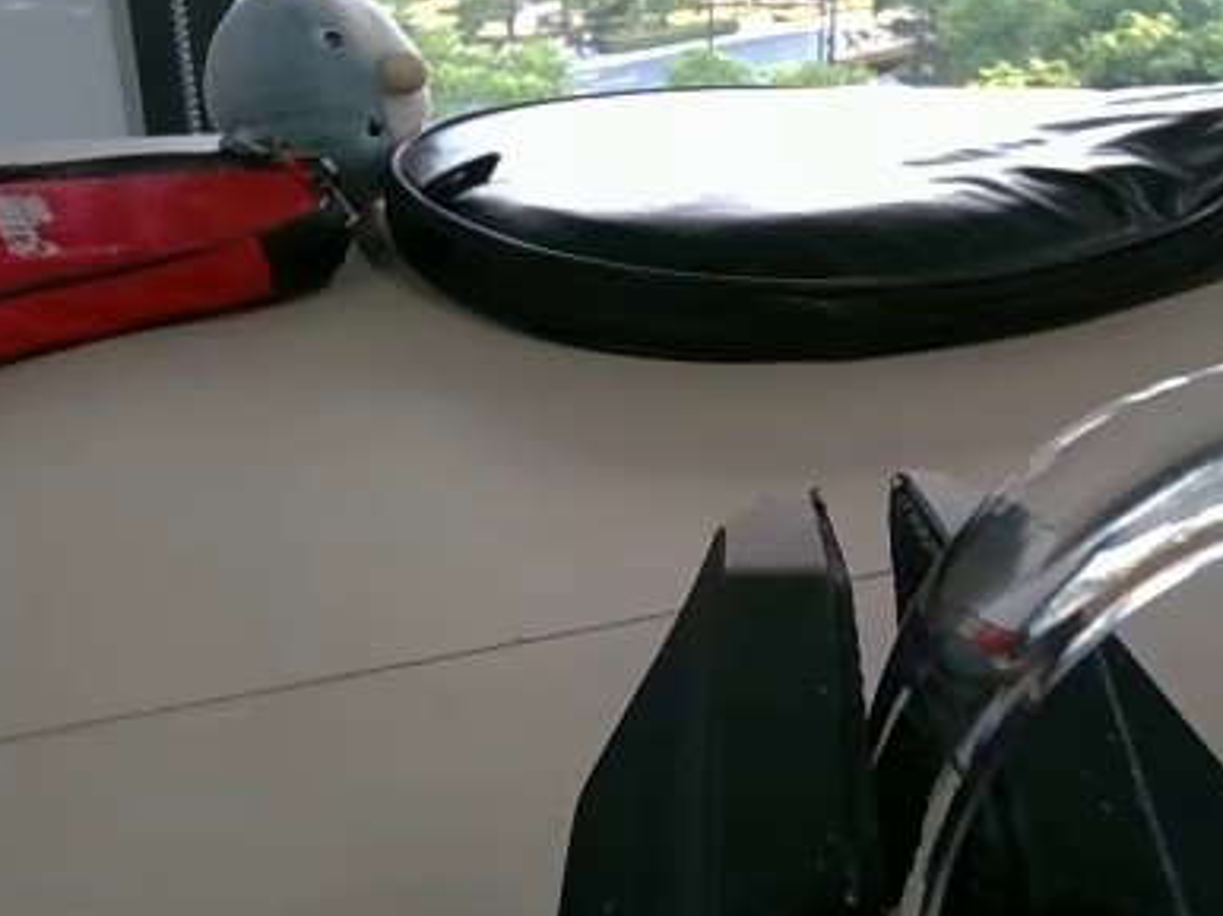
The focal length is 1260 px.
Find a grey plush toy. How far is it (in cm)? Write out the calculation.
Pixel: (315, 68)
Opposite edges: (223, 25), (415, 130)
Apparent size = √((415 - 223)² + (130 - 25)²) = 219 px
Physical size ≈ 6.3 cm
Distance = focal length × physical size / apparent size = 1260 × 6.3 / 219 = 36.2 cm
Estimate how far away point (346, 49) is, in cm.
37.1
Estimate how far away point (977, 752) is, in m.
0.067
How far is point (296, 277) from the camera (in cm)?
32.5
